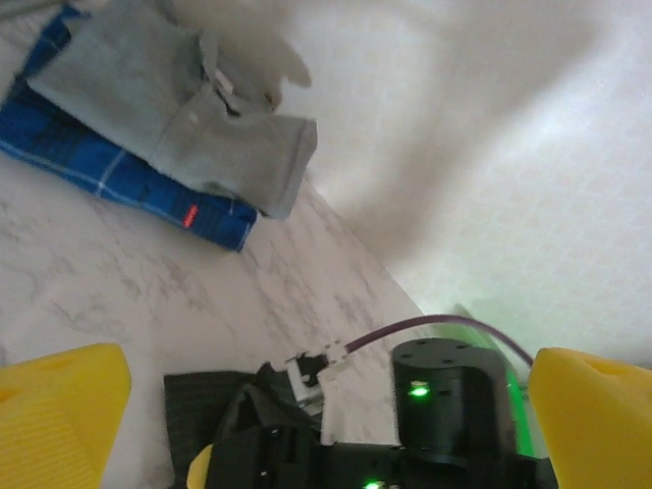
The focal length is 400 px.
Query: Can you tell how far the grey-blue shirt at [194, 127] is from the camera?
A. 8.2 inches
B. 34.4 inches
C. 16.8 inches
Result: C. 16.8 inches
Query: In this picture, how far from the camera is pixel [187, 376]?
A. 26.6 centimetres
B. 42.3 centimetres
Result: B. 42.3 centimetres
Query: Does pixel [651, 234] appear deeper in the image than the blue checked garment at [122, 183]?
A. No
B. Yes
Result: B. Yes
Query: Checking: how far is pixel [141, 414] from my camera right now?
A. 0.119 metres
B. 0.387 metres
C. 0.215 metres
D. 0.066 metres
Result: B. 0.387 metres
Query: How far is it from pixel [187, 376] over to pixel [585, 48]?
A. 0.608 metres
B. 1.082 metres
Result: A. 0.608 metres
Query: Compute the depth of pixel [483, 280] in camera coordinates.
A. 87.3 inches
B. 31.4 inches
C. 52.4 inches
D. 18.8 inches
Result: B. 31.4 inches
